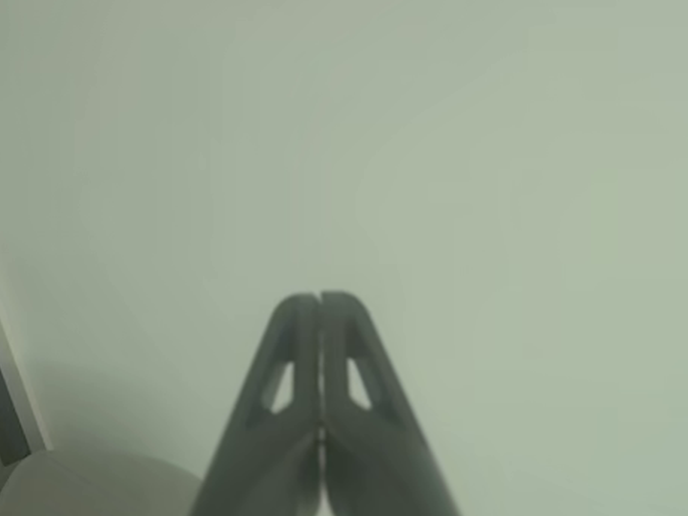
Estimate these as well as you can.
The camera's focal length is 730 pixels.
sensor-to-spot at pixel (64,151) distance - 76 cm
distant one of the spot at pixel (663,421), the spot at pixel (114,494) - The spot at pixel (663,421)
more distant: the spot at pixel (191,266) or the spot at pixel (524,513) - The spot at pixel (524,513)
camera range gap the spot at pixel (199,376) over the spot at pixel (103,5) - 22 cm
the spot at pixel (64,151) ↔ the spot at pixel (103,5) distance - 16 cm
